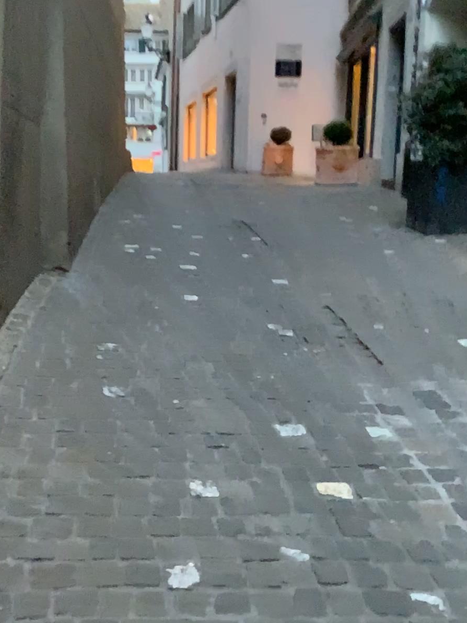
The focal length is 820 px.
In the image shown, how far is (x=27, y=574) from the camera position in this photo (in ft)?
6.58

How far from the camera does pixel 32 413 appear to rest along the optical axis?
2895 millimetres

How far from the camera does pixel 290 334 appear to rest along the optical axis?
13.3 feet

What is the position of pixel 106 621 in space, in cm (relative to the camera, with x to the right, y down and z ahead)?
(-29, 70, 186)

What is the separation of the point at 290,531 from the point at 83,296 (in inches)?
100

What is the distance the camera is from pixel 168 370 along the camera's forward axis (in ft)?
11.3

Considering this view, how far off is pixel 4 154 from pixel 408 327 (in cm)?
222

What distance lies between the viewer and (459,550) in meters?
2.28

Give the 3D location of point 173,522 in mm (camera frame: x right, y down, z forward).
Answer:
(-169, 592, 2296)

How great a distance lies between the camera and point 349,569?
2.14 meters

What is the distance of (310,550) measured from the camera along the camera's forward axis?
222 cm

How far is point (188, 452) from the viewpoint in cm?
272

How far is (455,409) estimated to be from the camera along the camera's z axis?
3252 millimetres

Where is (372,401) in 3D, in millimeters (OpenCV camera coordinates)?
(551, 356, 3287)
